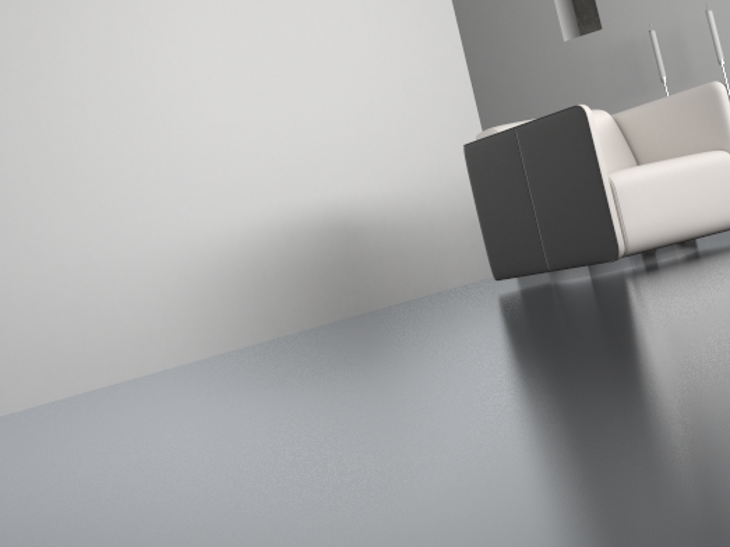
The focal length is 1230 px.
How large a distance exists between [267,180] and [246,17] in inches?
32.7

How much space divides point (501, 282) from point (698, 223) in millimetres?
1609

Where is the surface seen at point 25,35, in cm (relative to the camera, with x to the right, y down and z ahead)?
(-138, -97, 496)

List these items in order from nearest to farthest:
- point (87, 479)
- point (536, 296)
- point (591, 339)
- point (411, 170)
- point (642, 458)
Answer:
point (642, 458) < point (87, 479) < point (591, 339) < point (536, 296) < point (411, 170)

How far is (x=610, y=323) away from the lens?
2.74m

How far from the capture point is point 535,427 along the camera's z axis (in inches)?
61.9

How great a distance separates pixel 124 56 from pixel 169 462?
3590mm

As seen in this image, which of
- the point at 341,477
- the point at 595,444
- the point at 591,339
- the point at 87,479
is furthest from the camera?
the point at 591,339

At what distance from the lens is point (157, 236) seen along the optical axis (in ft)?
17.5

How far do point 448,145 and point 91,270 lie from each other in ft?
9.37

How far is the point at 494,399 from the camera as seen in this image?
1.92m

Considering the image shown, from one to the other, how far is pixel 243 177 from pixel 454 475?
454 cm

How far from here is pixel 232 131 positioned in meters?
5.82

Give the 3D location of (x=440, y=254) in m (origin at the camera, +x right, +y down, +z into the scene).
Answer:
(0.43, -0.11, 7.00)

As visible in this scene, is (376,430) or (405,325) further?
(405,325)

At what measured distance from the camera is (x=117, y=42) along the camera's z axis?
5341 millimetres

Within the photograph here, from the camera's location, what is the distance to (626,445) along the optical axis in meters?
1.32

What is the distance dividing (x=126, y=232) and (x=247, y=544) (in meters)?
4.06

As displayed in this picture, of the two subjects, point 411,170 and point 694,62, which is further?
point 694,62

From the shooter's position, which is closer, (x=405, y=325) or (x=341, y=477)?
(x=341, y=477)

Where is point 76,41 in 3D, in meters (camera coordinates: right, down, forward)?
(-1.22, -0.98, 5.16)

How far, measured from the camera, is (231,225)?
571cm

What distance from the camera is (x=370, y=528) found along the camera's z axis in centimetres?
121
